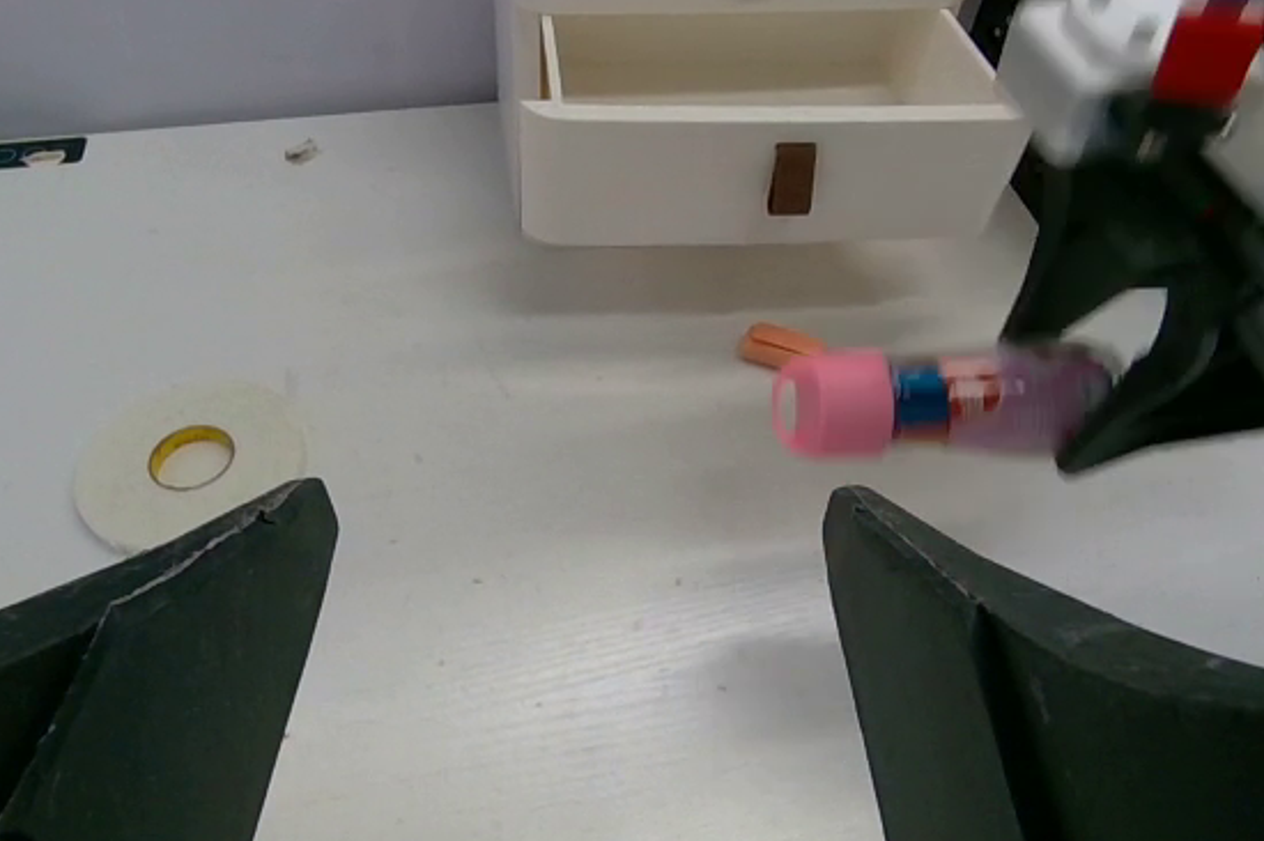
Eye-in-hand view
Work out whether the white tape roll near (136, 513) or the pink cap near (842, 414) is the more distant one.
the white tape roll
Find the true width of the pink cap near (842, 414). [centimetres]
5 cm
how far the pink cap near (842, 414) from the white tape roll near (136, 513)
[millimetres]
333 mm
